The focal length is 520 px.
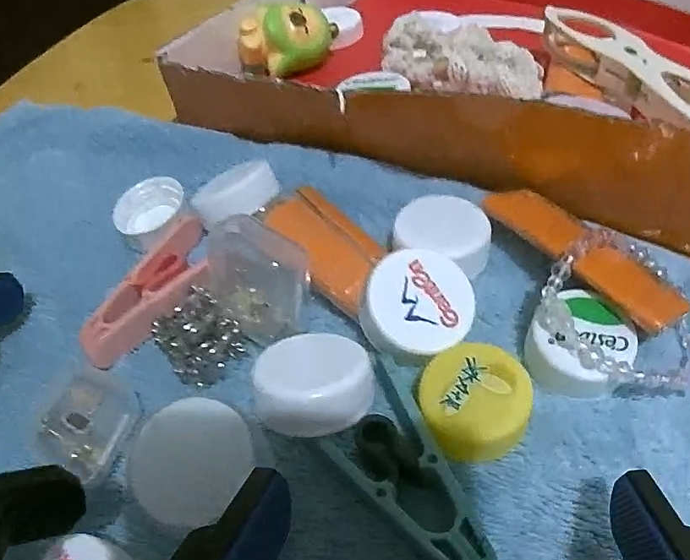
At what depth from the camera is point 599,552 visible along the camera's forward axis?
10.1 cm

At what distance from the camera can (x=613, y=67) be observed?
0.200 m

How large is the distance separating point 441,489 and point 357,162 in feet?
0.420

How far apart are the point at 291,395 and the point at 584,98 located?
0.167 metres

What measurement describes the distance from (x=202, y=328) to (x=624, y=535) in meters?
0.122

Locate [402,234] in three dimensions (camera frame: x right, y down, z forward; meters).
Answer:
(0.017, -0.014, 0.160)

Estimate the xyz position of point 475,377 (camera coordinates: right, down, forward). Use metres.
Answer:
(0.032, 0.024, 0.126)

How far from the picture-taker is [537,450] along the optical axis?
122mm

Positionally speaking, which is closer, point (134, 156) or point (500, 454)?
point (500, 454)

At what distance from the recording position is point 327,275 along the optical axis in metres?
0.156

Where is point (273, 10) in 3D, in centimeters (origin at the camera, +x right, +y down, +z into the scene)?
(-4.2, -13.9, 24.3)

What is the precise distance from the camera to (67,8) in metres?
1.263

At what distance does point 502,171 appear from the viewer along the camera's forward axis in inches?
6.73

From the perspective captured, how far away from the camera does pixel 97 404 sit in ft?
0.485

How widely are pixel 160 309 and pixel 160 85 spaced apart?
203 millimetres

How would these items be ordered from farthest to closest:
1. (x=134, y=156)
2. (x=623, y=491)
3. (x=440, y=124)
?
(x=134, y=156)
(x=440, y=124)
(x=623, y=491)

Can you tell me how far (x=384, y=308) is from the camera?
13.6 cm

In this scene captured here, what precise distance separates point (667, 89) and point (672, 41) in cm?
13.2

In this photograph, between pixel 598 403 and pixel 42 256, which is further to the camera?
pixel 42 256

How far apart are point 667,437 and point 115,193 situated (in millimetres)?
233

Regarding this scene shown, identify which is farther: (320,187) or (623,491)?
(320,187)

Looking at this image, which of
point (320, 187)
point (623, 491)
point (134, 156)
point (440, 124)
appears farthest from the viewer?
point (134, 156)

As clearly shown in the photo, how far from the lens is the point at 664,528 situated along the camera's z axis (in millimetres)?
73
